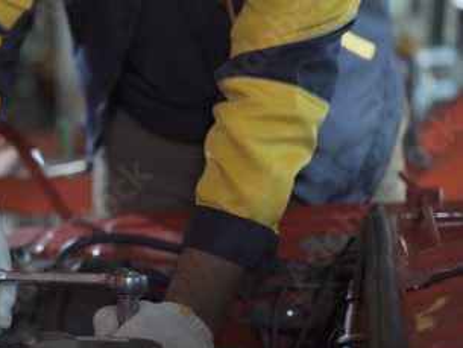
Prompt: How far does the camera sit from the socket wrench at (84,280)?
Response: Maybe 116.3 cm.

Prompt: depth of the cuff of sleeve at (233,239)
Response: Around 128.7 cm.

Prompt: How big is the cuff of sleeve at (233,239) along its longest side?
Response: It measures roughly 11.0 cm.

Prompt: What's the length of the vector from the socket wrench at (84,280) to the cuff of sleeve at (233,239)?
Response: Close to 21.7 cm.

